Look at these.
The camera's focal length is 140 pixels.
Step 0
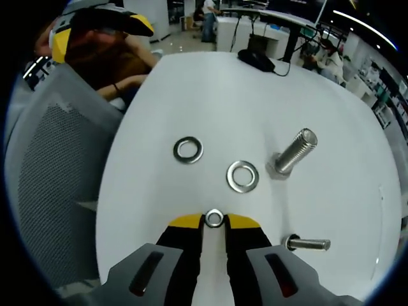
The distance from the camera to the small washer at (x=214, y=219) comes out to 12.2 cm.
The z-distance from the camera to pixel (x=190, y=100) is 20.2 cm.
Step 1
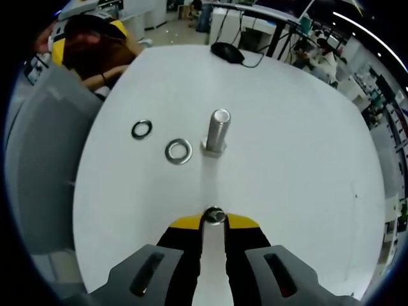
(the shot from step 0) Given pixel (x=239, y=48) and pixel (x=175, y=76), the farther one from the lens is pixel (x=239, y=48).
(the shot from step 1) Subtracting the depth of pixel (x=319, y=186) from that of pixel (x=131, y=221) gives -4.4 cm.
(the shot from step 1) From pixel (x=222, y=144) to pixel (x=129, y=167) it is 12.8 cm.
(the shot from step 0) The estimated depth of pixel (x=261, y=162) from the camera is 15.1 cm.
